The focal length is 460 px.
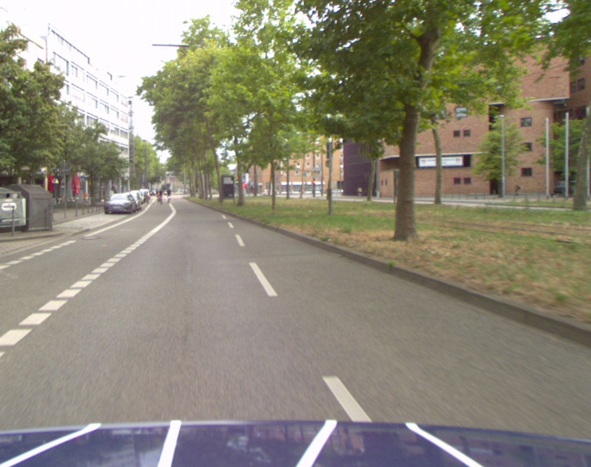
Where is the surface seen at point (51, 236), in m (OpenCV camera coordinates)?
(-8.79, 0.18, 15.05)

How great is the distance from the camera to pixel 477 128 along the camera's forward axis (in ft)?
232

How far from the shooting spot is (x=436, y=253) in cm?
1123

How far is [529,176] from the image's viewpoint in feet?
241

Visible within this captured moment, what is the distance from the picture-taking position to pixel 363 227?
17461 mm

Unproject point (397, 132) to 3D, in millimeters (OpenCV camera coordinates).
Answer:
(2491, -2712, 13052)

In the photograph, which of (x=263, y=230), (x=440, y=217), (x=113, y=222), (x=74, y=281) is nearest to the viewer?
(x=74, y=281)

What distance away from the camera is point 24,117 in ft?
54.3

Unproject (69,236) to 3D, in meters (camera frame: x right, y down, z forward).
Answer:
(-8.36, 0.19, 15.61)

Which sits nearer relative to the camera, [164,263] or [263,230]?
[164,263]

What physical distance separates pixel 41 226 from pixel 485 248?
14072 millimetres

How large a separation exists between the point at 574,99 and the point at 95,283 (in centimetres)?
8285

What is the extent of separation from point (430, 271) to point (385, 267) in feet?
3.17

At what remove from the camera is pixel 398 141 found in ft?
40.7

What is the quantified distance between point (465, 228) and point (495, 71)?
14.8 meters

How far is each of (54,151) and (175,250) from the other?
7.56 meters

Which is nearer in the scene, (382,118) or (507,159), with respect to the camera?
(382,118)

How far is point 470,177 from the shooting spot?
71547 mm

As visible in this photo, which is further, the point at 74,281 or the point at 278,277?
the point at 278,277

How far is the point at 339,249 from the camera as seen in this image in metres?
12.0

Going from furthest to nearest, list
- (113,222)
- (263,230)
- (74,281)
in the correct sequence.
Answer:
(113,222) → (263,230) → (74,281)

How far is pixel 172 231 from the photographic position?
703 inches

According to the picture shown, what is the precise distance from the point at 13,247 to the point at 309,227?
10.4 metres
